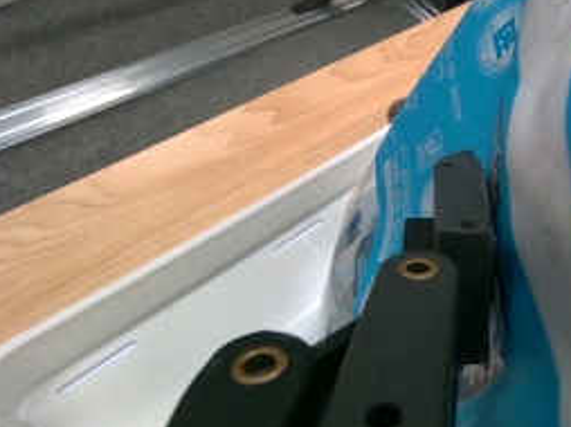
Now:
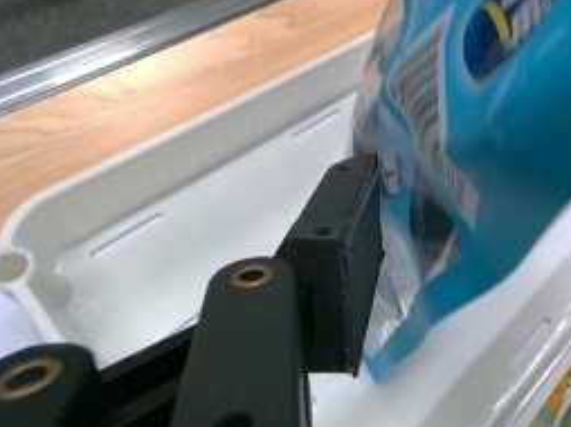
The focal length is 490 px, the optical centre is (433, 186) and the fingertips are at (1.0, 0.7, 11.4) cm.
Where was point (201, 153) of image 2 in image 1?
[179, 278]
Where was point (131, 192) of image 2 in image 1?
[104, 323]
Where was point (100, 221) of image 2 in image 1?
[69, 354]
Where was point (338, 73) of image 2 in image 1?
[322, 185]
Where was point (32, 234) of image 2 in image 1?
out of view
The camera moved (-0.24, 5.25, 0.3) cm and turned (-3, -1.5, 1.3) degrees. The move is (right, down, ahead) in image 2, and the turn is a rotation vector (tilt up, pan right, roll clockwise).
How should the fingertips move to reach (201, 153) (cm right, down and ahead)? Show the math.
Same point in image 1: (179, 278)
Lens distortion: small
Without the rotation = (179, 278) rotated by (3, 1.5, -1.3) degrees = (199, 256)
Shift in y = 256 - 153 = 103 px
Pixels from centre = 256 - 186 = 70 px
Depth = (focal length * move down - pixels from centre * move ahead) / shift = (490 * 5.25 - 70 * 0.3) / 103 = (2572.5 - 21) / 103 = 2551.5 / 103 = 24.8 cm
Right of the camera: about -11.9 cm
Down from the camera: about -1.7 cm
From the fingertips = (right, down, depth) - fingertips = (-11.9, -1.7, 24.8) - (1.0, 0.7, 11.4) = (-12.9, -2.4, 13.4) cm
Would closing now pinch that exact spot? no
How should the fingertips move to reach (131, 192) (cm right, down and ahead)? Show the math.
Same point in image 1: (104, 323)
Lens distortion: small
Without the rotation = (104, 323) rotated by (3, 1.5, -1.3) degrees = (129, 301)
Shift in y = 301 - 192 = 109 px
Pixels from centre = 301 - 186 = 115 px
Depth = (focal length * move down - pixels from centre * move ahead) / shift = (490 * 5.25 - 115 * 0.3) / 109 = (2572.5 - 34.5) / 109 = 2538 / 109 = 23.3 cm
Right of the camera = (x - centre x) * depth / focal length = (131 - 433) * 23.3 / 490 = -14.4 cm
Down from the camera = (y - centre y) * depth / focal length = (192 - 186) * 23.3 / 490 = 0.3 cm
From the fingertips = (right, down, depth) - fingertips = (-14.4, 0.3, 23.3) - (1.0, 0.7, 11.4) = (-15.4, -0.4, 11.9) cm
Would closing now pinch that exact spot? no
